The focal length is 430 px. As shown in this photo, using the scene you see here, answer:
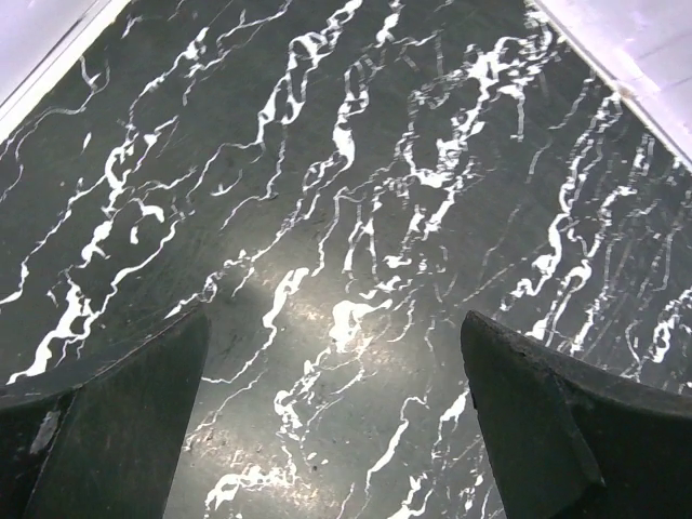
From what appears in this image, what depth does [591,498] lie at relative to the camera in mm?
73

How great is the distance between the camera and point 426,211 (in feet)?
1.169

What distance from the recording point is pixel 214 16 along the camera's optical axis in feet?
1.011

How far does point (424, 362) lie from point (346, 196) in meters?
0.151

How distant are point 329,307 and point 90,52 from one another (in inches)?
9.56

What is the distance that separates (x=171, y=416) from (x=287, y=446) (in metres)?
0.221

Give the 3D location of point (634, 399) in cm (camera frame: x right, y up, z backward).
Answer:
(4.8, -2.2, -6.8)

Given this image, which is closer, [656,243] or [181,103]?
[181,103]

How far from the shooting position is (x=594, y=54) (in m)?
0.419

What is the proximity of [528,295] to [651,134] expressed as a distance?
0.233 meters

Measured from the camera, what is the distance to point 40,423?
0.066 meters

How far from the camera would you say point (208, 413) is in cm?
29.9

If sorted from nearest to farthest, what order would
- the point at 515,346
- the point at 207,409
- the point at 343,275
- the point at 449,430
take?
1. the point at 515,346
2. the point at 207,409
3. the point at 343,275
4. the point at 449,430

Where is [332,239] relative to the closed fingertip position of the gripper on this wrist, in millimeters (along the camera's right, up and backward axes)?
(-3, 37, -181)

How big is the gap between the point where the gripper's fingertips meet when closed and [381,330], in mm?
198

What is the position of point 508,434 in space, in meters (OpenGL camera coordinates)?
(0.043, -0.043, -0.105)

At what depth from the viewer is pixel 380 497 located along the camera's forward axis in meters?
0.337

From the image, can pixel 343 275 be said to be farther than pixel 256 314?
Yes

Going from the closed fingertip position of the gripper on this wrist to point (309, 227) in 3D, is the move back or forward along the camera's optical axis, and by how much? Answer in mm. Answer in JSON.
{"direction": "forward", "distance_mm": 176}

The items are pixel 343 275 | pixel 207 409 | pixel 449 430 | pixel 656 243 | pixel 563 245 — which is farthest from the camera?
pixel 656 243

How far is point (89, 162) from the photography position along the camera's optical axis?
28.1cm

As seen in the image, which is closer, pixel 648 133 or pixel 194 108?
pixel 194 108

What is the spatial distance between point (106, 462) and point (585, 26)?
20.15 inches

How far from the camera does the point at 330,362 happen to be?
0.327m

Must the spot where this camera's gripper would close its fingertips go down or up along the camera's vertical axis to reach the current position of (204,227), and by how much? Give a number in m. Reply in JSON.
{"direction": "up", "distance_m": 0.044}

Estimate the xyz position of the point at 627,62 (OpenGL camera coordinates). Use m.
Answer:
(0.290, 0.201, -0.420)

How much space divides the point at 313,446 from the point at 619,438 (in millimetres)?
288
